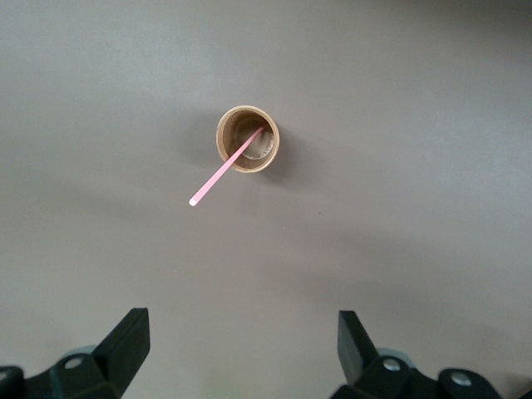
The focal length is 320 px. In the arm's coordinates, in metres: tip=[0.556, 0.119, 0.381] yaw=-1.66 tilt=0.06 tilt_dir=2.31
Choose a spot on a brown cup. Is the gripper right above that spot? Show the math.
Brown cup: pixel (261, 153)
Where the gripper would land: (269, 199)
Error right in the image: about -0.012 m
Error up in the image: about 0.076 m
Image right, in the arm's axes = (cos(yaw), sin(yaw)) = (cos(-1.66), sin(-1.66)) = (-0.089, -0.996)
Image up, in the arm's axes = (-sin(yaw), cos(yaw)) = (0.996, -0.089)
Move = error right * image right + error up * image up = -0.012 * (-0.089, -0.996) + 0.076 * (0.996, -0.089) = (0.077, 0.005) m
New position = tip + move = (0.556, 0.119) + (0.077, 0.005) = (0.633, 0.124) m
Distance to move = sqrt(0.077^2 + 0.005^2) = 0.077 m
Lined up (within 0.02 m)? 0.077 >= 0.02, so no
